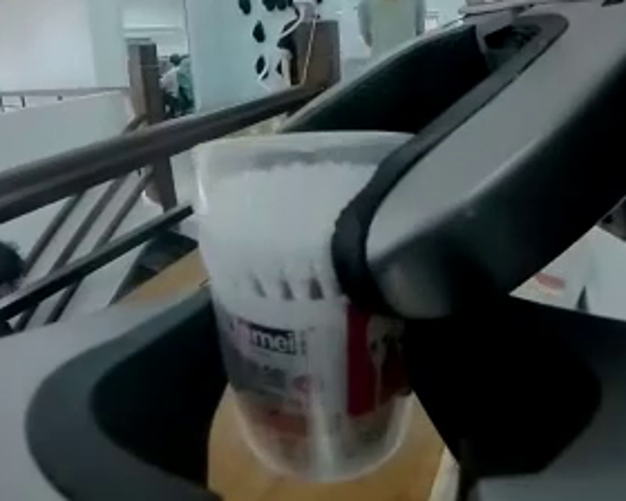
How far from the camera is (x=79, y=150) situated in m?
0.568

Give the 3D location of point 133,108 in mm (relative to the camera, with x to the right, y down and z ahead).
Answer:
(-1258, -897, 2011)

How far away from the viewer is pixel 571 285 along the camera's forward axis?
1.329 metres

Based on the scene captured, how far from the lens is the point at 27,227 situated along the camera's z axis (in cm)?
165.4

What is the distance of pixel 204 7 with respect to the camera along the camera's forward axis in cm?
315.7

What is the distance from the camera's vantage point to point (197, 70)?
3.430m

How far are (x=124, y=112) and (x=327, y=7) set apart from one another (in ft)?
7.413

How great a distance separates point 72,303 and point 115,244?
1.684 metres

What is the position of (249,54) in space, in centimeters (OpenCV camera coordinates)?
(-77.3, -224.2, 344.3)

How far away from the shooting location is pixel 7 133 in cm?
139.7

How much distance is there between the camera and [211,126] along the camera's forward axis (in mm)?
817

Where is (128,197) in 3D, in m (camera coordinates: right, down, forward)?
(-1.240, -0.289, 2.122)

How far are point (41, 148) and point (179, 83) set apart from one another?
362.4cm

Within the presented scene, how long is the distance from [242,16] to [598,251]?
3937 millimetres

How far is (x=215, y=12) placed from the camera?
3295 mm

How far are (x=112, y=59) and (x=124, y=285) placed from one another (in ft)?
6.706

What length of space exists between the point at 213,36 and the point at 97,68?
63.08 inches

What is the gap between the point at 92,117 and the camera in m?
1.786
